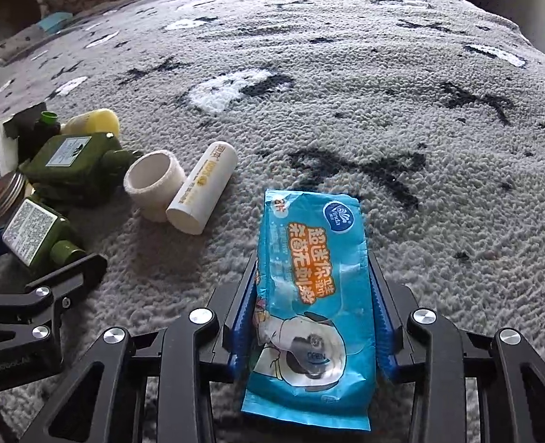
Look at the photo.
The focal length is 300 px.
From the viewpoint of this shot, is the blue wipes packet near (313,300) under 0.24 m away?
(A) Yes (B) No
(A) Yes
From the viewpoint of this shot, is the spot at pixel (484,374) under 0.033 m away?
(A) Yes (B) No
(B) No
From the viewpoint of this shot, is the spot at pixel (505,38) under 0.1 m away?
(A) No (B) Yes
(A) No
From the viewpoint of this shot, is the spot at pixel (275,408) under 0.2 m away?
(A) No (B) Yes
(B) Yes
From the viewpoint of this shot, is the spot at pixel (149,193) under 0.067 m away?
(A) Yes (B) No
(B) No
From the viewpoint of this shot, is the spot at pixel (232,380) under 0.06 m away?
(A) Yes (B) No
(B) No
